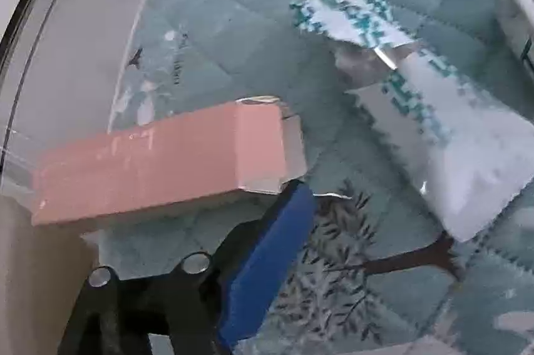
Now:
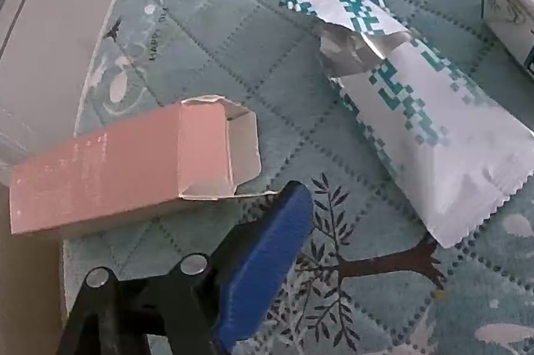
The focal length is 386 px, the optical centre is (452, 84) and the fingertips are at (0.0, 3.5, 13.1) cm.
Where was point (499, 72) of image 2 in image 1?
[505, 74]
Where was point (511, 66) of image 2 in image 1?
[516, 67]
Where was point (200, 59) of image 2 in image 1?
[222, 80]
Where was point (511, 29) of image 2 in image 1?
[513, 28]
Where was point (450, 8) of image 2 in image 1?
[456, 16]
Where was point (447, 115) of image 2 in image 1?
[456, 118]
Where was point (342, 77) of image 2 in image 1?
[357, 89]
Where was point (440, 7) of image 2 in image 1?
[446, 15]
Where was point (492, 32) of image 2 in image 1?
[497, 35]
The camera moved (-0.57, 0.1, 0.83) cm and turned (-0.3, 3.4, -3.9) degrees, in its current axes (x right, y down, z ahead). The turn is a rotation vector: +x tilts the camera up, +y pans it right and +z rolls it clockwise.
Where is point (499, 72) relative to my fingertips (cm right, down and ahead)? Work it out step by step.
Match in image 1: (505, 74)
Lens distortion: small
Without the rotation = (505, 74) rotated by (0.3, -3.4, 3.9) degrees = (482, 75)
Parallax in x = 482 - 499 = -17 px
Pixels from centre = 482 - 452 = 30 px
Depth = (focal length * move right - pixels from centre * move ahead) / parallax = (386 * (-0.57) - 30 * 0.83) / (-17) = (-220.02 - 24.9) / (-17) = -244.92 / (-17) = 14.4 cm
Right of the camera = (x - centre x) * depth / focal length = (499 - 452) * 14.4 / 386 = 1.8 cm
Down from the camera = (y - centre y) * depth / focal length = (72 - 84) * 14.4 / 386 = -0.4 cm
Offset = (right, down, depth) - fingertips = (1.8, -0.4, 14.4) - (0.0, 3.5, 13.1) = (1.8, -3.9, 1.3) cm
Between the fingers? no
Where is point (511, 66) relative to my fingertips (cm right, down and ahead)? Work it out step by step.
Match in image 1: (516, 67)
Lens distortion: small
Without the rotation = (516, 67) rotated by (0.3, -3.4, 3.9) degrees = (494, 69)
Parallax in x = 494 - 511 = -17 px
Pixels from centre = 494 - 452 = 42 px
Depth = (focal length * move right - pixels from centre * move ahead) / parallax = (386 * (-0.57) - 42 * 0.83) / (-17) = (-220.02 - 34.86) / (-17) = -254.88 / (-17) = 15.0 cm
Right of the camera = (x - centre x) * depth / focal length = (511 - 452) * 15.0 / 386 = 2.3 cm
Down from the camera = (y - centre y) * depth / focal length = (66 - 84) * 15.0 / 386 = -0.7 cm
Offset = (right, down, depth) - fingertips = (2.3, -0.7, 15.0) - (0.0, 3.5, 13.1) = (2.3, -4.2, 1.9) cm
Between the fingers? no
